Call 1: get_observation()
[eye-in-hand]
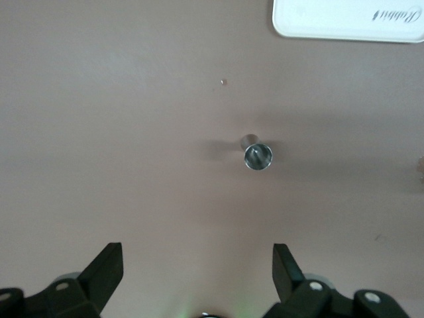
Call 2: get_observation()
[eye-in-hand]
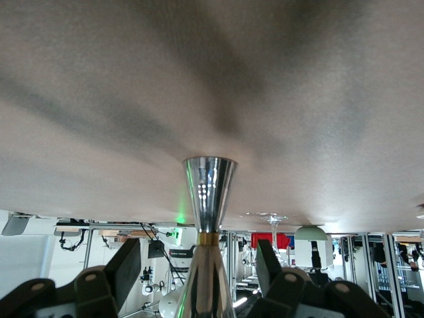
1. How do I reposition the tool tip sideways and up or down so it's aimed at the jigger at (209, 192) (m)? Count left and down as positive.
(-0.007, -0.040)
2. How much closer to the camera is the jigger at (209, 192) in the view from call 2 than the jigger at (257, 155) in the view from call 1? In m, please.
0.258
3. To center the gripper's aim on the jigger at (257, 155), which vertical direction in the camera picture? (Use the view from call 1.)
up
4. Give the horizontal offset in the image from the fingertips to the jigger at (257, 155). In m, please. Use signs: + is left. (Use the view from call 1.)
-0.083
